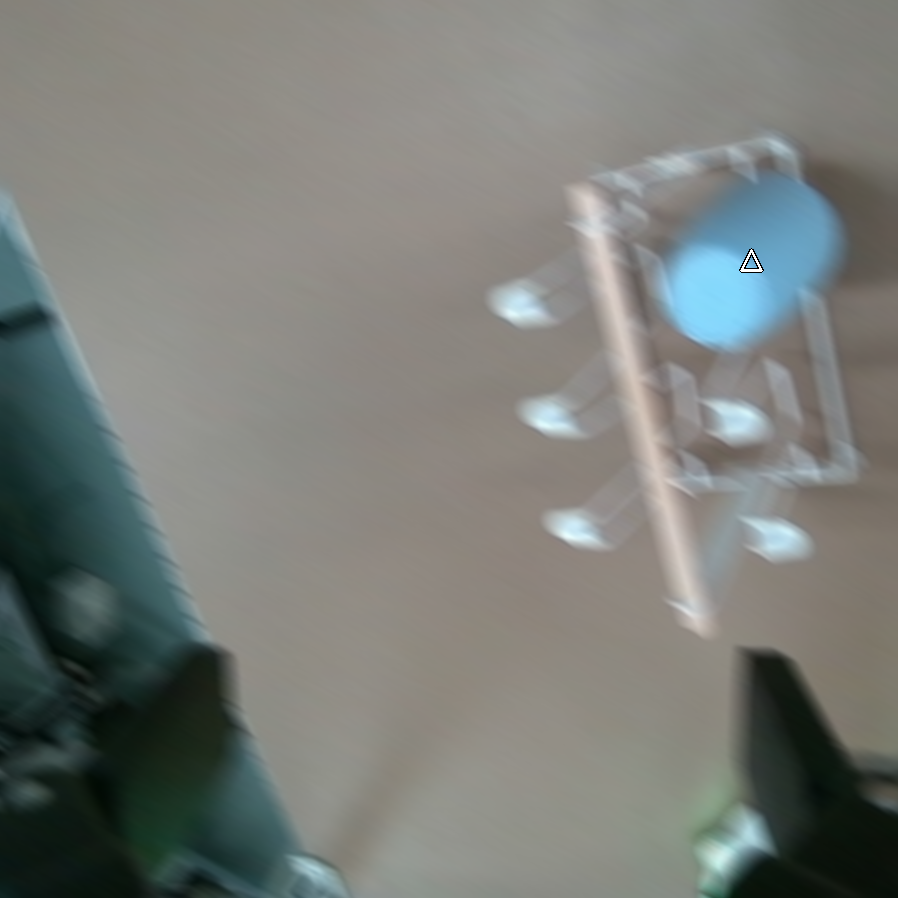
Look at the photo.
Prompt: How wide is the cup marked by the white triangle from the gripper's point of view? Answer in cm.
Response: Approx. 6.9 cm.

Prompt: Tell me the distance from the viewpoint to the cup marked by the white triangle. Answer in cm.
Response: Approx. 40.8 cm.

